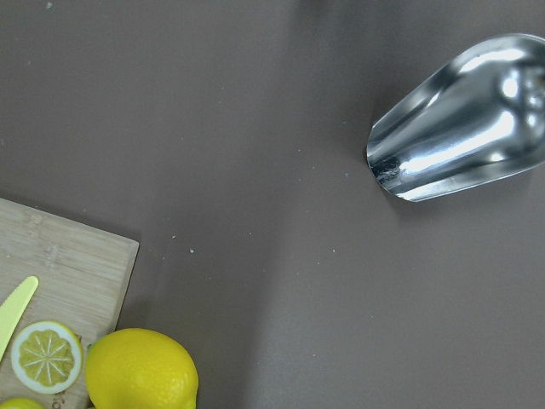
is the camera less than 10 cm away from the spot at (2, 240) nope
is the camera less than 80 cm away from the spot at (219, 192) yep
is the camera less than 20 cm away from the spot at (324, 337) nope
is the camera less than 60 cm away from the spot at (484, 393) yep
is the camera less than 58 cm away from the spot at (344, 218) yep
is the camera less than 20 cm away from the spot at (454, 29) nope
